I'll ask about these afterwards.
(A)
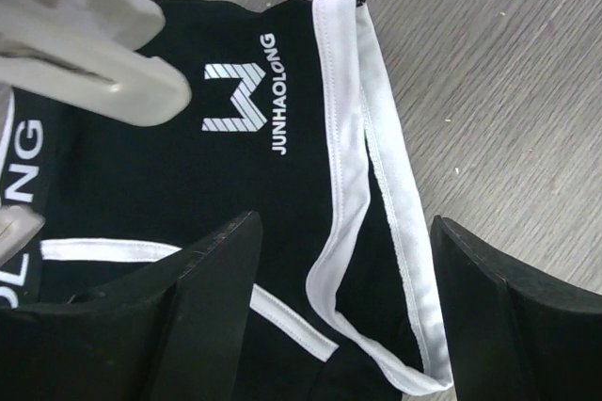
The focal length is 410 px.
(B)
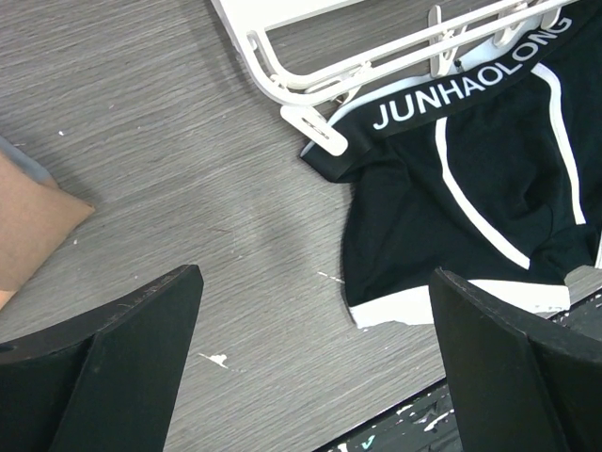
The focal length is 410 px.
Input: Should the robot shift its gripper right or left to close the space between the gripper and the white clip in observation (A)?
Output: Left
